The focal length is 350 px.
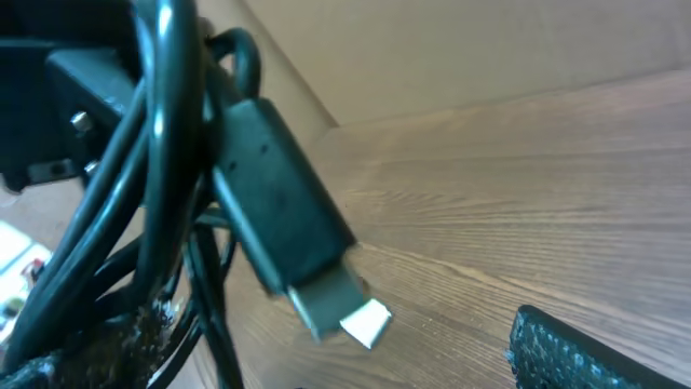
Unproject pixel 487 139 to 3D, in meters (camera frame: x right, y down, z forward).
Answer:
(0.261, -0.094, 0.628)

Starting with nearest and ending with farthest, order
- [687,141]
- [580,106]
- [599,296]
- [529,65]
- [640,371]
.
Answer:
[640,371] → [599,296] → [687,141] → [580,106] → [529,65]

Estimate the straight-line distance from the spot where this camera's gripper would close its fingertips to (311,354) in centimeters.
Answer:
47.8

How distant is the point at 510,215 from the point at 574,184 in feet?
0.29

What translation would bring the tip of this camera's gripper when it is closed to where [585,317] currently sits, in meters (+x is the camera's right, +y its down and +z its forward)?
(0.240, 0.088, 0.248)

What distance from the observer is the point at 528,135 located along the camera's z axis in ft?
1.88

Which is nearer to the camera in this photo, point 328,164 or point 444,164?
point 444,164

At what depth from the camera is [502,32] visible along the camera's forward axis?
0.59 meters

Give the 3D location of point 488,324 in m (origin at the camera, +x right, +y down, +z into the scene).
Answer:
(0.166, 0.150, 0.395)

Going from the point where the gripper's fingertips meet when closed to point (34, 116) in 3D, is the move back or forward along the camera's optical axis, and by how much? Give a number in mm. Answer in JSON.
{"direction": "forward", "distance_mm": 42}

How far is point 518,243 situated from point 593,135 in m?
0.20

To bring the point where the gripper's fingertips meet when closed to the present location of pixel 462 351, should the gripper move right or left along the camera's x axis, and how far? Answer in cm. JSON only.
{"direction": "right", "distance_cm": 13.5}

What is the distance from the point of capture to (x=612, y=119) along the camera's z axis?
492 mm

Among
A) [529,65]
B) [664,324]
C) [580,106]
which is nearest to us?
[664,324]

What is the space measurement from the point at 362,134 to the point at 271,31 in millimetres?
386

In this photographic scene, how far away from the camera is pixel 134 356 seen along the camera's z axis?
3.07 inches

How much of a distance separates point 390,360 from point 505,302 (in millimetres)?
158

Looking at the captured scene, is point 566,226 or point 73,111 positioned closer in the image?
point 73,111

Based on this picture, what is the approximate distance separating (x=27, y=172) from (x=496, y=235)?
0.48 meters

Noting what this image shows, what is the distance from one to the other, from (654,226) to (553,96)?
1.032 feet

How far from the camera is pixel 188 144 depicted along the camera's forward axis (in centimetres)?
7.6

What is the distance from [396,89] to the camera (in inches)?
33.39

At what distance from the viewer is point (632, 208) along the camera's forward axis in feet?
1.28

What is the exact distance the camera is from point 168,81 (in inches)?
2.83

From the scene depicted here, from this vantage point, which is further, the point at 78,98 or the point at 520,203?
the point at 520,203

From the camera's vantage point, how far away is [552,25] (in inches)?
21.14

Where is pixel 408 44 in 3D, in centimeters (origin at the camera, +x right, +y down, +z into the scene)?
(13.8, -30.8, 72.9)
